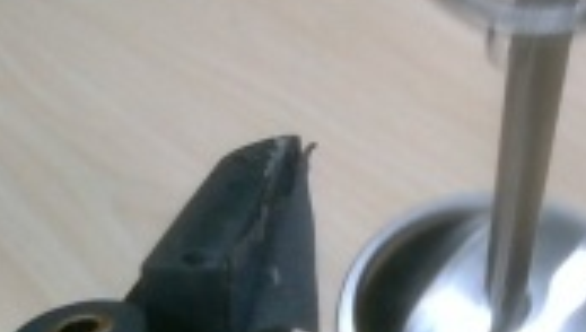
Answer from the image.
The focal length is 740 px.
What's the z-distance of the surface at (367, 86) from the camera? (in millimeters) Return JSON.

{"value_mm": 442}

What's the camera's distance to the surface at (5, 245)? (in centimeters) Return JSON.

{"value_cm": 39.1}

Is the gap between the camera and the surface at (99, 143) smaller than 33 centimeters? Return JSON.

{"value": false}

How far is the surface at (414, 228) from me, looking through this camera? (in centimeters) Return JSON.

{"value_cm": 35.6}

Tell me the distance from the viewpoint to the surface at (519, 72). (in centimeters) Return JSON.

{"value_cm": 22.4}

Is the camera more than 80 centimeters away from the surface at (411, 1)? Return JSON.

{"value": false}

